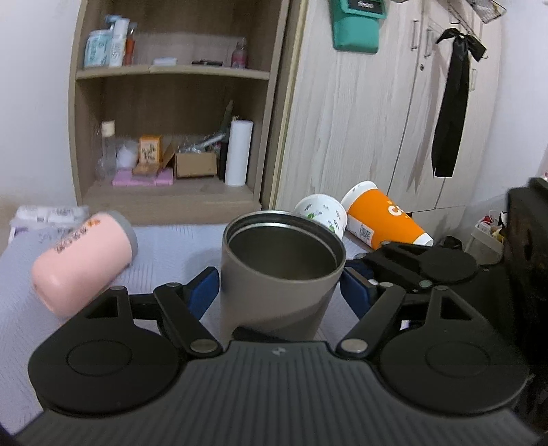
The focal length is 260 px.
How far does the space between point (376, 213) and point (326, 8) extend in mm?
471

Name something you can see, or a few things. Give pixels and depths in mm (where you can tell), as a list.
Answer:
- pink cup [82, 261]: 165 mm
- white floral paper cup [322, 216]
- orange paper cup [384, 220]: 323 mm
- grey steel-lined cup [277, 285]: 115 mm
- wardrobe [377, 120]: 619 mm

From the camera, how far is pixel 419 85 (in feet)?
2.005

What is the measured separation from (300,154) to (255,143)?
12.8cm

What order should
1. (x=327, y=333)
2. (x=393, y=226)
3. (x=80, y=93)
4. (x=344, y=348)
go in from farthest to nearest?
(x=80, y=93) → (x=393, y=226) → (x=327, y=333) → (x=344, y=348)

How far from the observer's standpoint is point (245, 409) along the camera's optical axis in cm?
3.9

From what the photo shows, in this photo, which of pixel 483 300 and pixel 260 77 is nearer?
pixel 483 300

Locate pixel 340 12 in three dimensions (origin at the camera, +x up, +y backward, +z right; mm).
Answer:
(437, -420, 139)

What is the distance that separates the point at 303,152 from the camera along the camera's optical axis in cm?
59.1

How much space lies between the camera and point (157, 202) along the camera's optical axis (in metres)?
0.559

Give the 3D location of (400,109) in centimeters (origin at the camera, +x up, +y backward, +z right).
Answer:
(29.2, -62.8, 35.0)

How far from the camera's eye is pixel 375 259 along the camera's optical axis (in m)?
0.170

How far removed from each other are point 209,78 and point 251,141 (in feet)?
0.927

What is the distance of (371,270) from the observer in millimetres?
171

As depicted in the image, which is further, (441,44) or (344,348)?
(441,44)

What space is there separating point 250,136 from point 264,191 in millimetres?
150

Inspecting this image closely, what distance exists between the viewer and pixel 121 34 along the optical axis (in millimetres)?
398

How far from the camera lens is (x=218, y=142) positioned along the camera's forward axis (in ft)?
2.474
